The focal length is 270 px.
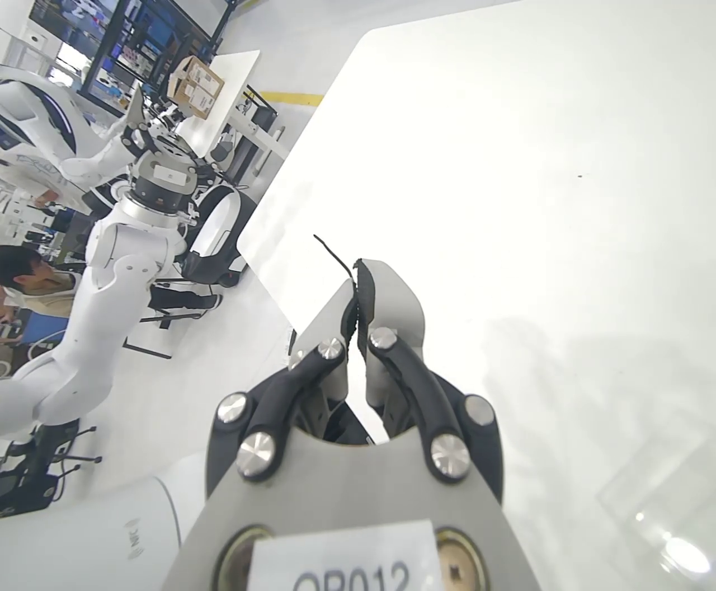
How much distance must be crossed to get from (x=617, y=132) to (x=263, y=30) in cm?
402.4

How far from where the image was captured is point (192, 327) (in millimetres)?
2135

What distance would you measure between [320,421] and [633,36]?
45.0cm

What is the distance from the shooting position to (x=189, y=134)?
5.001ft

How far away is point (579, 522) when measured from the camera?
0.624 ft

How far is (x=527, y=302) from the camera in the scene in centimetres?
25.0

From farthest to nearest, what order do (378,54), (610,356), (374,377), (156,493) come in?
(378,54)
(156,493)
(610,356)
(374,377)

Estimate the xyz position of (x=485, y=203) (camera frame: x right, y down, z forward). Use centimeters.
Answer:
(14.6, -9.1, 30.0)

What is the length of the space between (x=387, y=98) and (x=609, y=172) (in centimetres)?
36.0

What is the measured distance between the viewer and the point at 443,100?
37.6 centimetres

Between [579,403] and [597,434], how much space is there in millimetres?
23

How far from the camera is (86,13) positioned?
2837mm

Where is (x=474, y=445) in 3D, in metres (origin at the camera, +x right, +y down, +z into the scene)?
(0.028, 0.041, 0.063)

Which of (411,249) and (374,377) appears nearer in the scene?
(374,377)

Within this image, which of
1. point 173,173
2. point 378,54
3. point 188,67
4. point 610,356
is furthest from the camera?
point 188,67

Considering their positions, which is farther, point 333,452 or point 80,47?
point 80,47

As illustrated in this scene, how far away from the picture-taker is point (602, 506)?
0.610 ft

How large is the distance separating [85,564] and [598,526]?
0.47m

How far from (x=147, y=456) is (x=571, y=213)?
3.02m

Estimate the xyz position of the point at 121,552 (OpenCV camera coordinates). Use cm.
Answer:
(-25.6, 28.7, 25.6)

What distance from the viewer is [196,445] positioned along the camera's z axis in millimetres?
1692

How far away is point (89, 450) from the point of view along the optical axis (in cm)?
266.4
